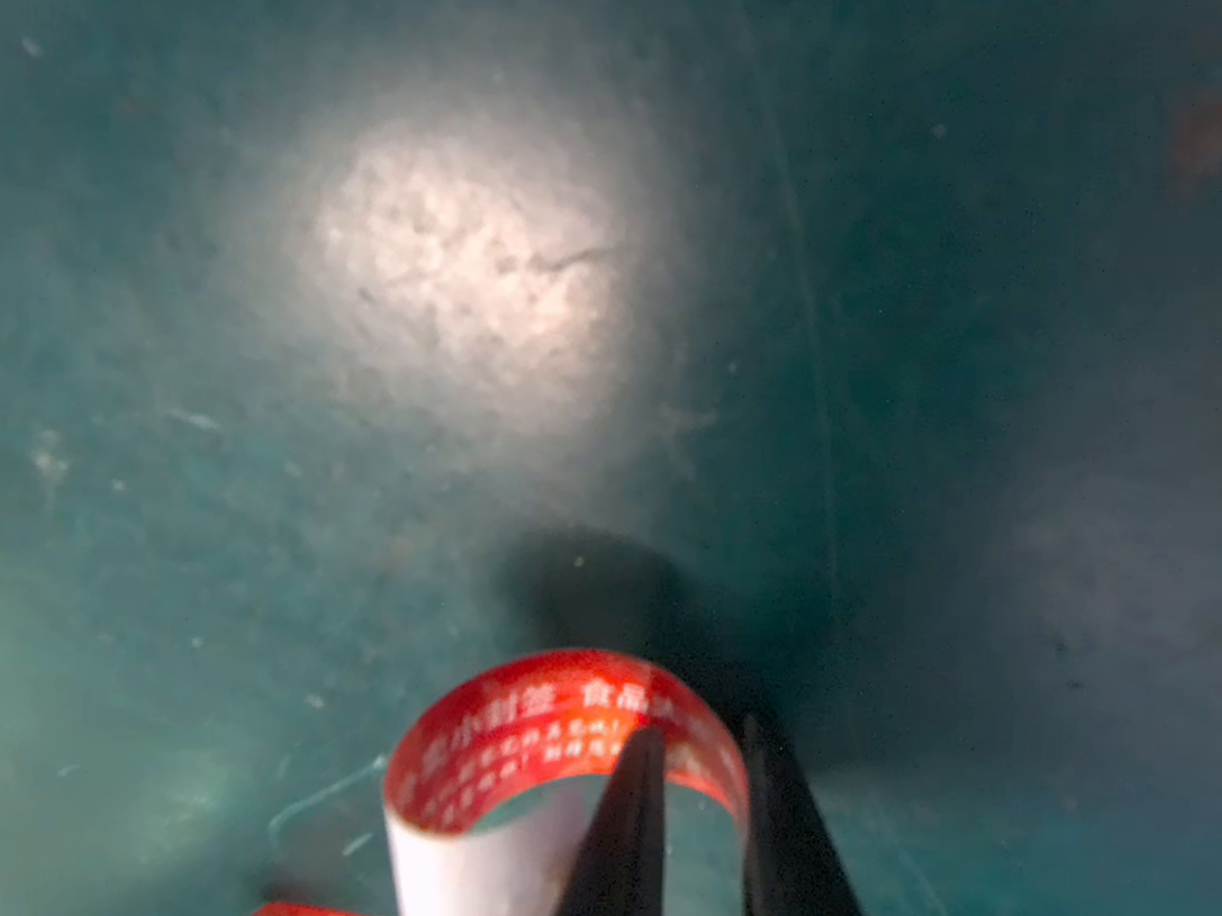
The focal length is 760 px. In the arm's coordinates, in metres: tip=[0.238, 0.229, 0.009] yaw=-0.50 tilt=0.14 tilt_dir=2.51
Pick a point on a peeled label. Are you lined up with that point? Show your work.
Peeled label: at (528, 732)
Going straight down, the gripper lands at: (693, 771)
Error right in the picture: about -0.017 m
Error up in the picture: about 0.015 m
Picture right, in the arm's axes = (cos(yaw), sin(yaw)) = (cos(-0.50), sin(-0.50)) = (0.878, -0.479)
Picture up, in the arm's axes = (-sin(yaw), cos(yaw)) = (0.479, 0.878)
Move = error right * picture right + error up * picture up = -0.017 * (0.878, -0.479) + 0.015 * (0.479, 0.878) = (-0.008, 0.021) m
Goal = tip + move = (0.238, 0.229) + (-0.008, 0.021) = (0.230, 0.250) m
Length of the move = sqrt((-0.008)^2 + 0.021^2) = 0.022 m
Lined up (within 0.02 m)? 0.022 >= 0.02, so no
